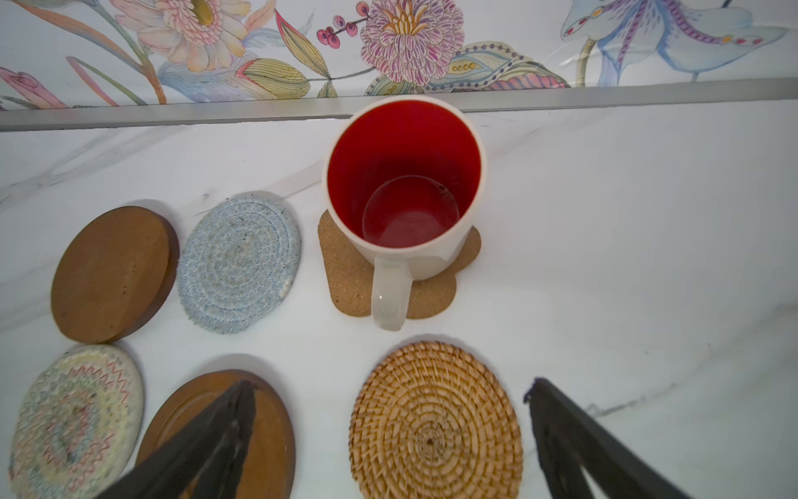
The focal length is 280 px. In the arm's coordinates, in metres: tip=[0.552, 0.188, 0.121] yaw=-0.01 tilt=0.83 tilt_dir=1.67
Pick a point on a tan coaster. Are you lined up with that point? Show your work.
Tan coaster: pixel (433, 427)
Going straight down, the gripper lands at: (409, 377)
Offset right in the image ~ 0.014 m
Offset up in the image ~ -0.027 m
Image right, in the arm's axes = (cos(yaw), sin(yaw)) = (cos(-0.01), sin(-0.01)) = (1.000, -0.010)
Image up, in the arm's axes = (-sin(yaw), cos(yaw)) = (0.010, 1.000)
Move = offset right * image right + offset up * image up = 0.014 * (1.000, -0.010) + (-0.027) * (0.010, 1.000) = (0.014, -0.027) m
Target = tip + move = (0.552, 0.188) + (0.014, -0.027) = (0.566, 0.161) m
Length of the move = sqrt(0.014**2 + (-0.027)**2) = 0.030 m
Lined up (within 0.02 m)? 0.030 >= 0.02, so no
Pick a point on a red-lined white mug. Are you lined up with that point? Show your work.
Red-lined white mug: pixel (403, 177)
Going straight down, the gripper lands at: (409, 377)
Offset right in the image ~ -0.001 m
Offset up in the image ~ 0.132 m
Image right, in the arm's axes = (cos(yaw), sin(yaw)) = (cos(-0.01), sin(-0.01)) = (1.000, -0.010)
Image up, in the arm's axes = (-sin(yaw), cos(yaw)) = (0.010, 1.000)
Move = offset right * image right + offset up * image up = -0.001 * (1.000, -0.010) + 0.132 * (0.010, 1.000) = (0.000, 0.132) m
Target = tip + move = (0.552, 0.188) + (0.000, 0.132) = (0.552, 0.320) m
Length of the move = sqrt(0.000**2 + 0.132**2) = 0.132 m
Lined up (within 0.02 m)? 0.132 >= 0.02, so no
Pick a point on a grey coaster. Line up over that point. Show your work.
Grey coaster: pixel (239, 258)
Going straight down, the gripper lands at: (409, 377)
Offset right in the image ~ -0.135 m
Offset up in the image ~ 0.079 m
Image right, in the arm's axes = (cos(yaw), sin(yaw)) = (cos(-0.01), sin(-0.01)) = (1.000, -0.010)
Image up, in the arm's axes = (-sin(yaw), cos(yaw)) = (0.010, 1.000)
Move = offset right * image right + offset up * image up = -0.135 * (1.000, -0.010) + 0.079 * (0.010, 1.000) = (-0.134, 0.080) m
Target = tip + move = (0.552, 0.188) + (-0.134, 0.080) = (0.418, 0.268) m
Length of the move = sqrt((-0.134)**2 + 0.080**2) = 0.156 m
Lined up to begin with (within 0.02 m)? 0.156 >= 0.02, so no
